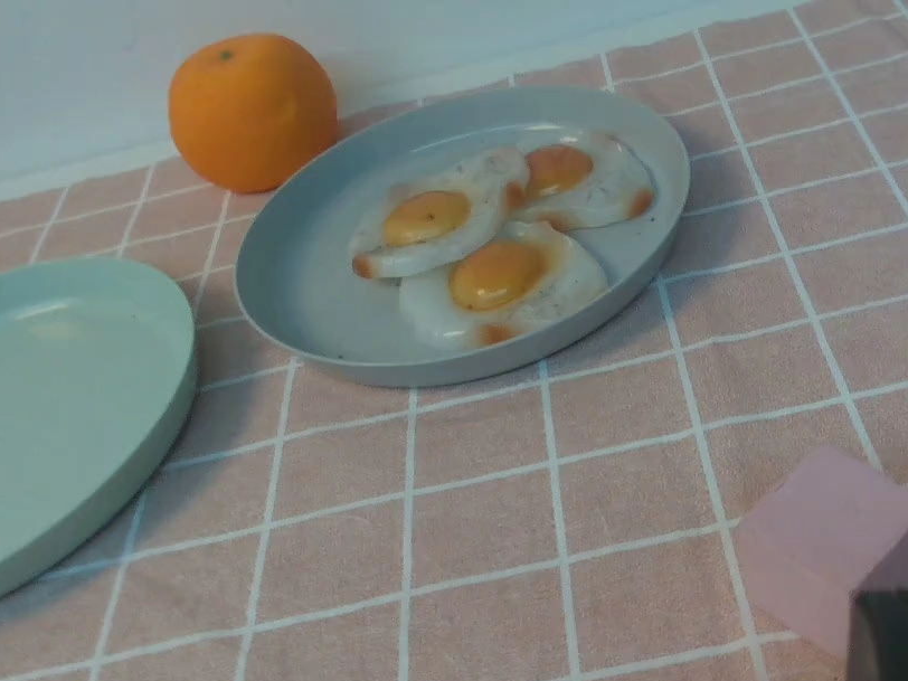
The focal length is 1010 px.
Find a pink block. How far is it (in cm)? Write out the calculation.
Location: (838, 538)
Edge pixels: (767, 613), (902, 485)
Span in the image = √((902 - 767)² + (613 - 485)²) = 186 px
Physical span ≈ 4.8 cm
Distance = focal length × physical span / span in the image = 1010 × 4.8 / 186 = 26.1 cm
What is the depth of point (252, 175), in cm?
47.8
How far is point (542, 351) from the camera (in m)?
0.36
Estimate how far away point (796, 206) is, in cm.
39.7
